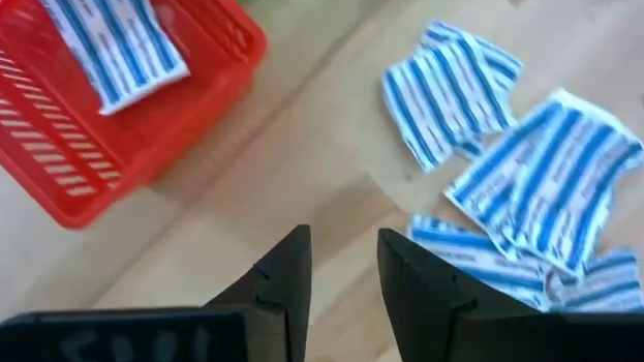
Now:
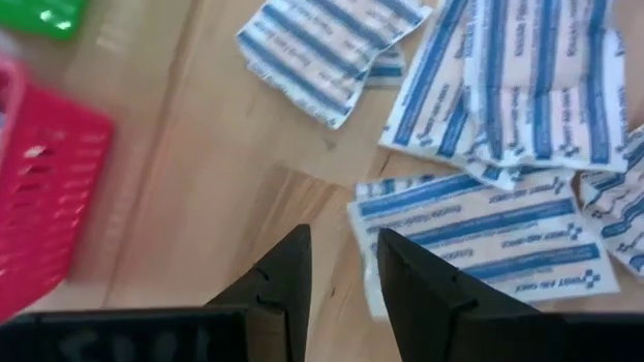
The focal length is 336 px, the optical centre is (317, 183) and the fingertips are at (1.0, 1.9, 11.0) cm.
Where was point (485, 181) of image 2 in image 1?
[499, 249]
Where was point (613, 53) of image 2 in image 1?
[605, 204]
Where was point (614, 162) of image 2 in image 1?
[577, 271]
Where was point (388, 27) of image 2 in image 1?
[484, 119]
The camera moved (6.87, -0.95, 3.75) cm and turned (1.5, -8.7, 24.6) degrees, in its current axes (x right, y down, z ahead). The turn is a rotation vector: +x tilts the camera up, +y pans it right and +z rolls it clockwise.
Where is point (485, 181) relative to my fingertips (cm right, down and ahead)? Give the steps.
Match in image 1: (499, 249)
Lens distortion: small
Corrected for the turn = (499, 249) rotated by (-1.5, 8.7, -24.6) degrees = (585, 163)
Parallax in x = 585 - 485 = 100 px
Pixels from centre = 585 - 317 = 268 px
Depth = (focal length · move right - pixels from centre · move ahead) / parallax = (336 · 6.87 - 268 · 3.75) / 100 = (2308.32 - 1005) / 100 = 1303.32 / 100 = 13.0 cm
Right of the camera = (x - centre x) · depth / focal length = (485 - 317) · 13.0 / 336 = 6.5 cm
Down from the camera = (y - centre y) · depth / focal length = (181 - 183) · 13.0 / 336 = -0.1 cm
From the fingertips = (right, down, depth) - fingertips = (6.5, -0.1, 13.0) - (1.0, 1.9, 11.0) = (5.5, -2.0, 2.0) cm
Would closing now pinch that exact spot? no
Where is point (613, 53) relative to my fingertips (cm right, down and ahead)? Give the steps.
Match in image 1: (605, 204)
Lens distortion: small
Corrected for the turn = (605, 204) rotated by (-1.5, 8.7, -24.6) degrees = (686, 64)
Parallax in x = 686 - 613 = 73 px
Pixels from centre = 686 - 317 = 369 px
Depth = (focal length · move right - pixels from centre · move ahead) / parallax = (336 · 6.87 - 369 · 3.75) / 73 = (2308.32 - 1383.75) / 73 = 924.57 / 73 = 12.7 cm
Right of the camera ≈ 11.4 cm
Down from the camera ≈ -5.0 cm
From the fingertips = (right, down, depth) - fingertips = (11.4, -5.0, 12.7) - (1.0, 1.9, 11.0) = (10.4, -6.9, 1.7) cm
Would closing now pinch that exact spot? no
